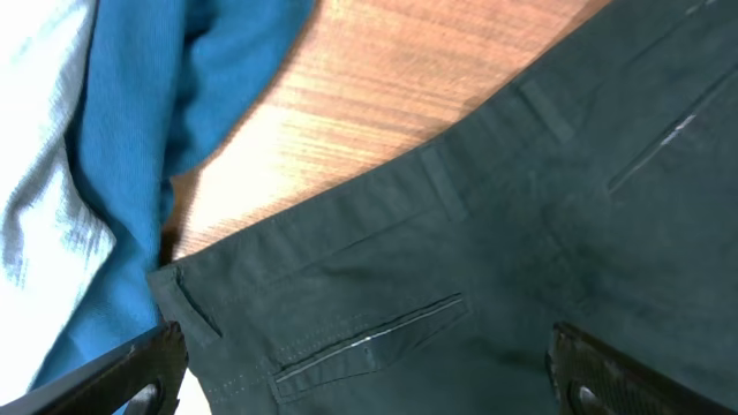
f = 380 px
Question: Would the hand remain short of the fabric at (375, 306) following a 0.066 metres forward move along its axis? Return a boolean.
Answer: true

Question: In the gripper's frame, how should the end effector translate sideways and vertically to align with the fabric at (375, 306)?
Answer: 0.004 metres to the right, 0.088 metres down

